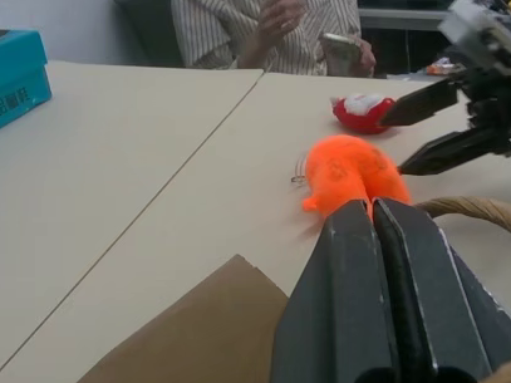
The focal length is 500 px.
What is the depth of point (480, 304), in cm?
6.6
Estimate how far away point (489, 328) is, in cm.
6.4
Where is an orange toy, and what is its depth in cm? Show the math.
Location: (345, 168)
Opposite edges: (307, 178), (396, 168)
Size in pixels = sqrt((396 - 307)^2 + (178 - 168)^2) = 90 px
Real size: about 7.8 cm
Depth = focal length * real size / size in pixels = 500 * 7.8 / 90 = 43.3 cm
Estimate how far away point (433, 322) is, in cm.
6.2
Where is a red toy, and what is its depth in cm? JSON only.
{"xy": [359, 112], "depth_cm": 57.0}
